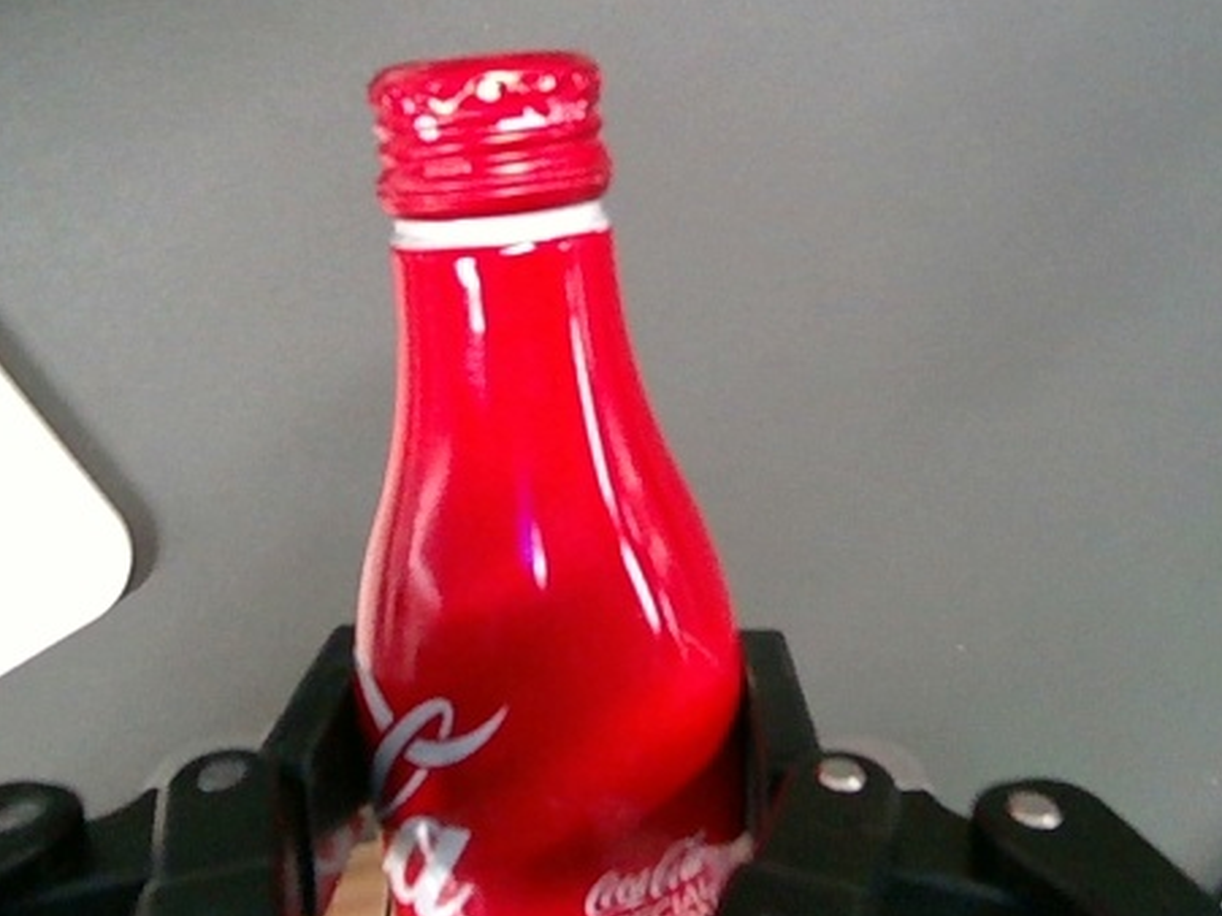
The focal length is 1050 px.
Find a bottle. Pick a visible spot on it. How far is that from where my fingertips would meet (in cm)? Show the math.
Where the fingertips would meet: pixel (545, 680), depth ≈ 15.5 cm
Bottle: pixel (548, 630), depth ≈ 11.2 cm
Forward = object depth − fingertip depth = 11.2 − 15.5 = -4.3 cm
Right of the fingertips ≈ 0.3 cm
Down from the fingertips ≈ -2.0 cm
Distance = √(forward² + right² + down²) = √((-4.3)² + 0.3² + (-2.0)²) = 4.8 cm
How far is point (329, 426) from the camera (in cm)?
46.1
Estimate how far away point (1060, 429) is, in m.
0.507
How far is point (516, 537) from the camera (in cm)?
11.3
